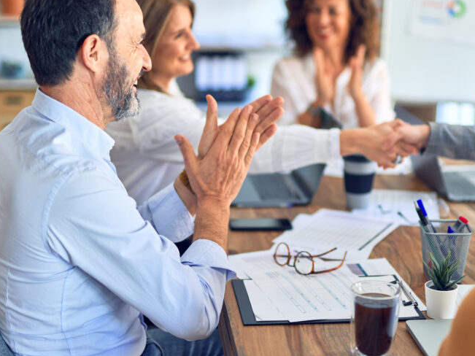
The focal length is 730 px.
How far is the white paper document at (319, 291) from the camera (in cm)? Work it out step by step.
Endpoints: (236, 298), (415, 294)
Actual size ≈ 35.4 cm
Size in the image = √((415 - 236)² + (298 - 294)²) = 179 px
Depth = focal length × actual size / size in the image = 730 × 35.4 / 179 = 144.4 cm
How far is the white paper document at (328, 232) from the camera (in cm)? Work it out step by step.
Endpoints: (273, 242), (397, 223)
Actual size ≈ 31.2 cm
Size in the image = √((397 - 273)² + (242 - 223)²) = 125 px
Depth = focal length × actual size / size in the image = 730 × 31.2 / 125 = 182.2 cm
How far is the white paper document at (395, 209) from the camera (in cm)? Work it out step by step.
Endpoints: (353, 210), (439, 215)
Actual size ≈ 24.5 cm
Size in the image = √((439 - 353)² + (215 - 210)²) = 86 px
Depth = focal length × actual size / size in the image = 730 × 24.5 / 86 = 208.0 cm
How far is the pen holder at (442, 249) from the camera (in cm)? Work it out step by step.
Endpoints: (452, 219), (452, 279)
Actual size ≈ 11.9 cm
Size in the image = 279 - 219 = 60 px
Depth = focal length × actual size / size in the image = 730 × 11.9 / 60 = 144.8 cm
